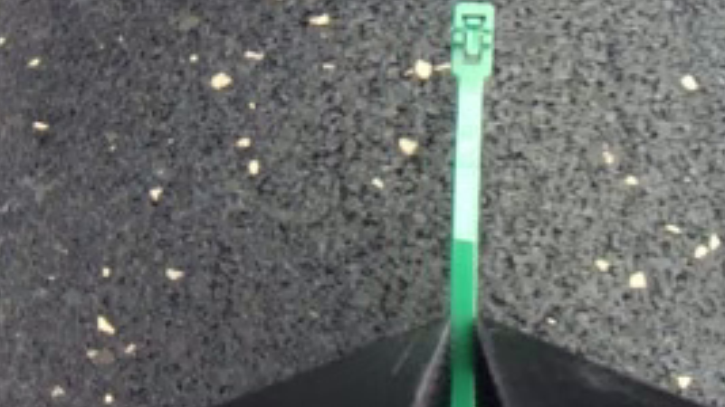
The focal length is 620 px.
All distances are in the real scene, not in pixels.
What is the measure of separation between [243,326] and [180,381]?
2.4cm

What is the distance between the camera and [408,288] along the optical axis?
0.512 ft

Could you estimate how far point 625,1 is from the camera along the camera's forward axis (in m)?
0.162

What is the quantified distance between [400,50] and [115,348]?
116mm

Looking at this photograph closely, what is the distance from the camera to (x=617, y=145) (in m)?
0.156

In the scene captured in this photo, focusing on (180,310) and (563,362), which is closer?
(563,362)

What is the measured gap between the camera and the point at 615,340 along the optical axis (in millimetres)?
148

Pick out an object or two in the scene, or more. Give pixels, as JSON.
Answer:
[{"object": "cable tie", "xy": [465, 177]}]

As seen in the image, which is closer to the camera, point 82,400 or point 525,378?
point 525,378

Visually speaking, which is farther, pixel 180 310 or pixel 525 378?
pixel 180 310

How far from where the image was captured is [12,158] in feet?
0.572

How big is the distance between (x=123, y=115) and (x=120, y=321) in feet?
0.193

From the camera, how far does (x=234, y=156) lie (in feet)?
0.546

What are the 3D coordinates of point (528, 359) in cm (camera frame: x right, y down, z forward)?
(2.1, 2.0, 7.5)

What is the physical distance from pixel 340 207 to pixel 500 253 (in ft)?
0.141

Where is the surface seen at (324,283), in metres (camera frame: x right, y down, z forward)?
(-0.010, 0.021, 0.158)

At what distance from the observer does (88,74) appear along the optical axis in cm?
17.6

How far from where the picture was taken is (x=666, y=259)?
0.491 ft
